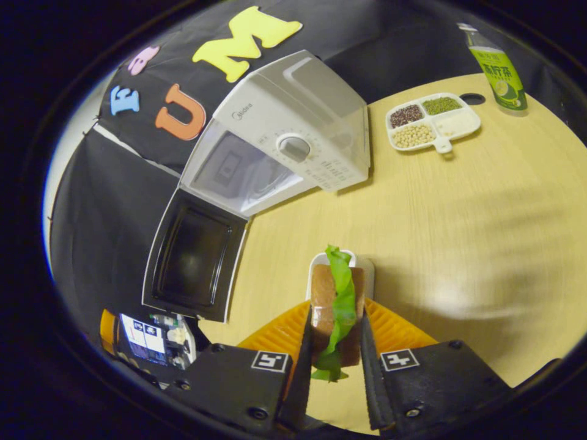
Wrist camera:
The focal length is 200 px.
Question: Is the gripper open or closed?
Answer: Closed around a sandwich-like item

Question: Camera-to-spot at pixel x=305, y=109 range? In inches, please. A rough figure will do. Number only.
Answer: 8

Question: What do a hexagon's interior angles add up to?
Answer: The interior angles of a hexagon add up to 720 degrees.

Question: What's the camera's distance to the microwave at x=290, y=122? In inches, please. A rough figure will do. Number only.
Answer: 8

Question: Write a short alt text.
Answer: A gripper holds a sandwich-like item with green lettuce near an open white microwave.

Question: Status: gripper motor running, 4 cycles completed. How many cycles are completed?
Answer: 4 cycles

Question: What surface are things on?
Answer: A light wooden table

